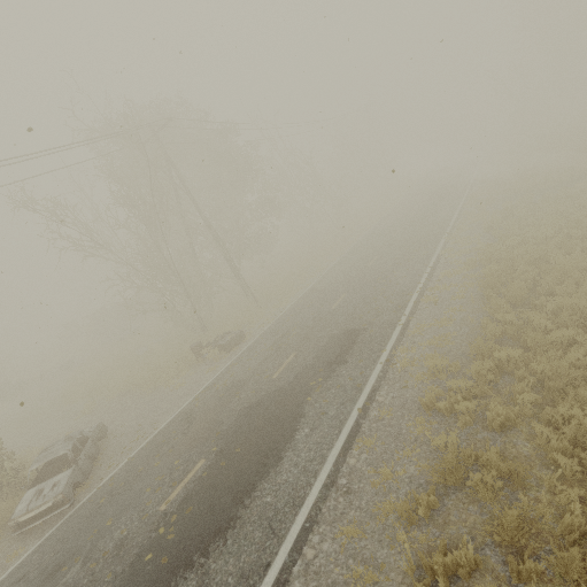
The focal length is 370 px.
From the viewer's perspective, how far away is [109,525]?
882 centimetres

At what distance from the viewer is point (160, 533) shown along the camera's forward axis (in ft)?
25.7

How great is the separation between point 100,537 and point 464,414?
8.66 metres

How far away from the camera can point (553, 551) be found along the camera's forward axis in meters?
5.06

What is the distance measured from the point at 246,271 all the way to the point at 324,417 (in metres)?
27.0

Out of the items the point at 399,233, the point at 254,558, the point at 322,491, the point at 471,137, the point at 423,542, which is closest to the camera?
the point at 423,542

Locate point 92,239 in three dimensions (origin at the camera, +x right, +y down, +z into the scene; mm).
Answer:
(-10463, -2832, 18920)

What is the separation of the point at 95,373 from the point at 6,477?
12.6 meters

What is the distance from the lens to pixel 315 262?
2689 centimetres

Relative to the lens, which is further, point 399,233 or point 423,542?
point 399,233

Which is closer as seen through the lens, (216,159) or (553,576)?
(553,576)

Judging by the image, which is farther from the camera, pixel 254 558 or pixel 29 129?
pixel 254 558

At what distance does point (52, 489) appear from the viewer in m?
10.7

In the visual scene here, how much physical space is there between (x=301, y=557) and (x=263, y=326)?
12.7 meters

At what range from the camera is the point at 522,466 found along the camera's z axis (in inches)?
230

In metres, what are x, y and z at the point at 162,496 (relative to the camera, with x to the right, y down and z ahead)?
(-3.17, 4.91, 8.96)

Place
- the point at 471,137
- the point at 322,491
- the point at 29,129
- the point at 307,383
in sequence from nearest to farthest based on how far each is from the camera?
1. the point at 29,129
2. the point at 322,491
3. the point at 307,383
4. the point at 471,137

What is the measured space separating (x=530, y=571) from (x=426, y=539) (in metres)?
1.43

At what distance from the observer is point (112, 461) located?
12335mm
